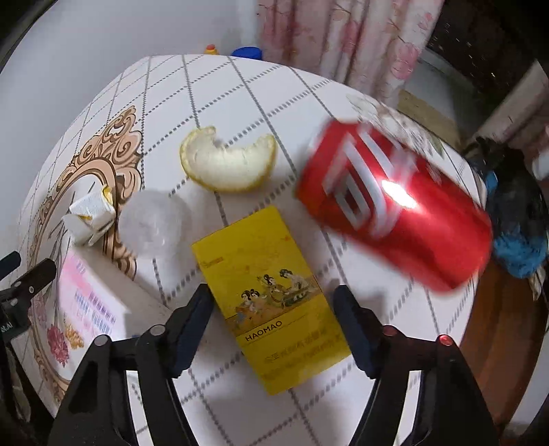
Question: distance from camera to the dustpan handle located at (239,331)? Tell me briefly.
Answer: I don't see the dustpan handle anywhere in the frame.

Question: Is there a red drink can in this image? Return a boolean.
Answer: true

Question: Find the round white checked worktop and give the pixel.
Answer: (220,89)

